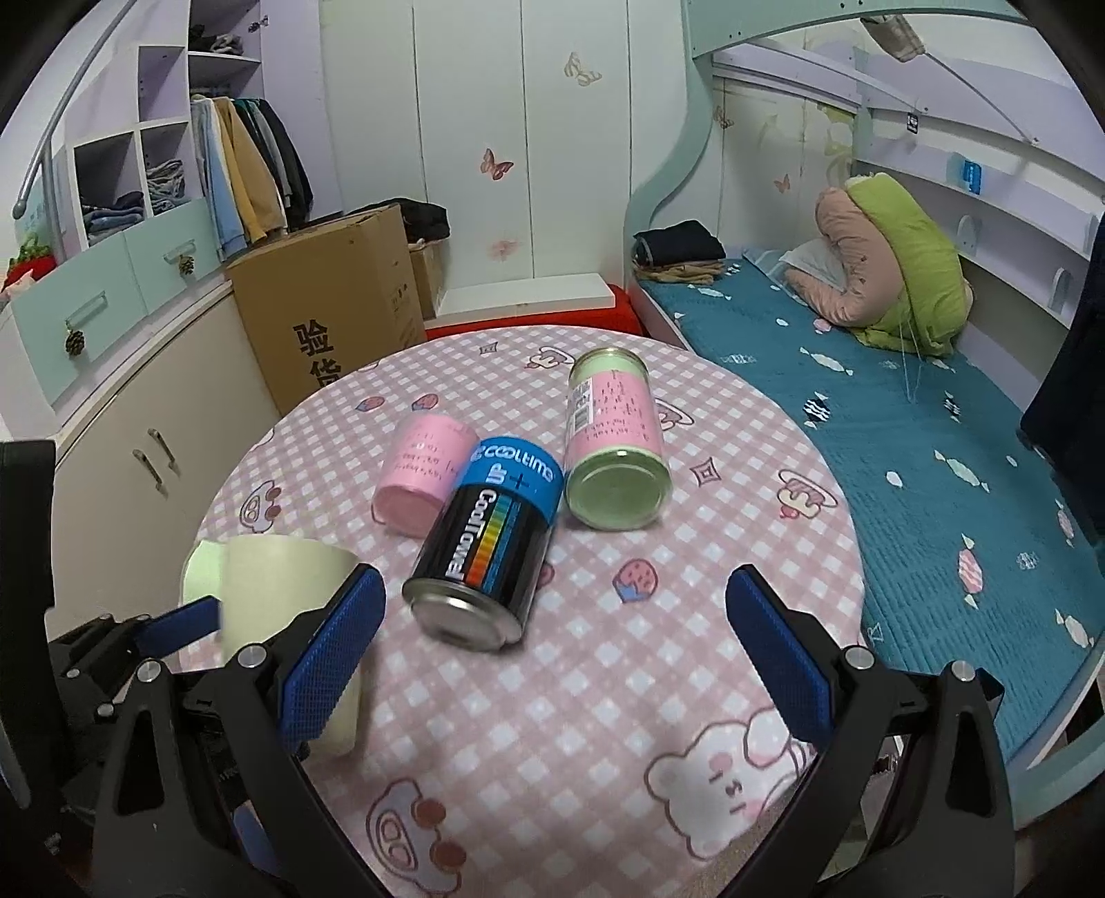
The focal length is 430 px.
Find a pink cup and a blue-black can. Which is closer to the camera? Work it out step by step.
Pink cup: pixel (431, 447), depth ~ 27.4 cm
Blue-black can: pixel (469, 587), depth ~ 18.4 cm
Comparison: 18.4 < 27.4
Closer to the camera: blue-black can
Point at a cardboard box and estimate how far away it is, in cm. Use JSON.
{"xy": [423, 257], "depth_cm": 127.8}
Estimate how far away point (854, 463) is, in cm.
69.3
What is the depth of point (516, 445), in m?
0.255
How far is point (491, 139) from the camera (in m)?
1.284
